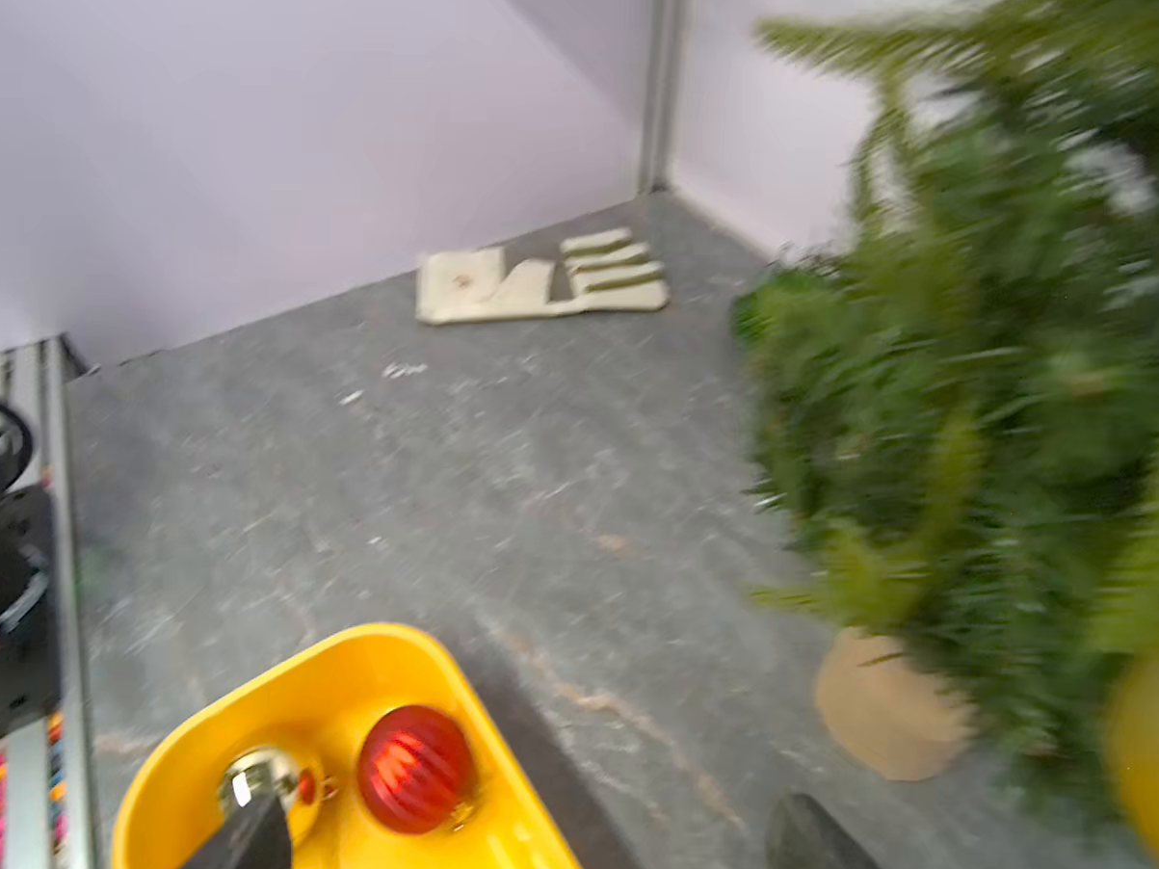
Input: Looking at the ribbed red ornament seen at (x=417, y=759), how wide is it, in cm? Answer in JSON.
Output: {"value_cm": 5.6}
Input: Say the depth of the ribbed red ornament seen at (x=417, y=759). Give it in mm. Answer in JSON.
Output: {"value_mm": 318}
